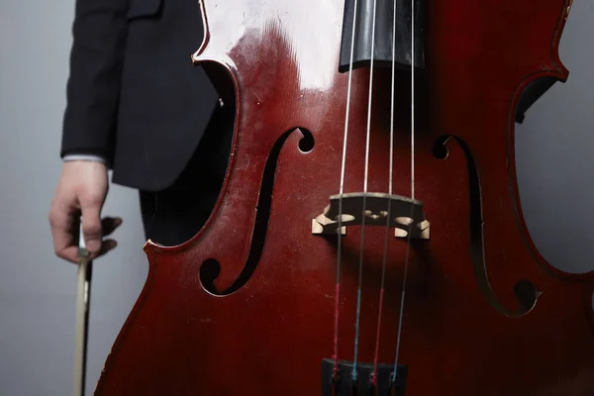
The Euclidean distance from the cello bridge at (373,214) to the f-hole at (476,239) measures 98 millimeters.
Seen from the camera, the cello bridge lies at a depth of 646 millimeters.
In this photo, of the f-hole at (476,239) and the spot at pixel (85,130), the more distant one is the spot at pixel (85,130).
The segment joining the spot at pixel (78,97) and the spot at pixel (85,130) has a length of 34 millimeters.
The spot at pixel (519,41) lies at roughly 736 millimeters from the camera.
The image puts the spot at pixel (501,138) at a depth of 708 millimeters.
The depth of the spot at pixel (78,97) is 811 millimeters.
